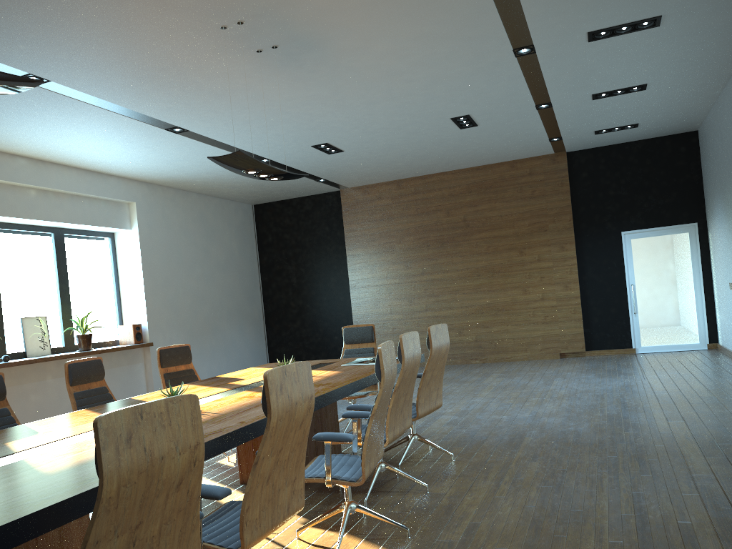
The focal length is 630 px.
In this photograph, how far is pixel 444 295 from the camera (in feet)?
40.1

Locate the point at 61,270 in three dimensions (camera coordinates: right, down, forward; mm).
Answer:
(-4516, -492, 9380)

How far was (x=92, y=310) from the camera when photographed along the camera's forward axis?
9331 millimetres

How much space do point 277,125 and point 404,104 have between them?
1640mm

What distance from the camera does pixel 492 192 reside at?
11845 millimetres

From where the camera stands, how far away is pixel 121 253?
10.4 meters

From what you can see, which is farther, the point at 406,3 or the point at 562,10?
the point at 562,10

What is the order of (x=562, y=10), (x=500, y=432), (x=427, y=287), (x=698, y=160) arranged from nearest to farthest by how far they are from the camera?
(x=562, y=10), (x=500, y=432), (x=698, y=160), (x=427, y=287)

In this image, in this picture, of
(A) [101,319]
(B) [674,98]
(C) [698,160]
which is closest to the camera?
(B) [674,98]

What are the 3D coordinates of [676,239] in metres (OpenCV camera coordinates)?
(5.34, -1.11, 10.89)

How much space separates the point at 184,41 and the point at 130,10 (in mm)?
657

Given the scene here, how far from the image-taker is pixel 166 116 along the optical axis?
23.9ft

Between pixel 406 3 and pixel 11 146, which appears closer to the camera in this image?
pixel 406 3

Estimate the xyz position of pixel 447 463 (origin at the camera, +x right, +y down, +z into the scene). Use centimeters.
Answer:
(66, 129, 511)

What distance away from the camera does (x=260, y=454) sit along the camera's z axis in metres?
2.57

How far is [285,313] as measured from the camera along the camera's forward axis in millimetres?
13584

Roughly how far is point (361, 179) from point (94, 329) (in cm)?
546

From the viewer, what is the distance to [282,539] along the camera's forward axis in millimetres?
3782

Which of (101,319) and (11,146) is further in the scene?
(101,319)

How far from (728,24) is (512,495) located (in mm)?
5140

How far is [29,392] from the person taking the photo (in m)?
8.27

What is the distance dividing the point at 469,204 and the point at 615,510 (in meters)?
8.85

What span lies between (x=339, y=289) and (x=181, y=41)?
26.4 ft
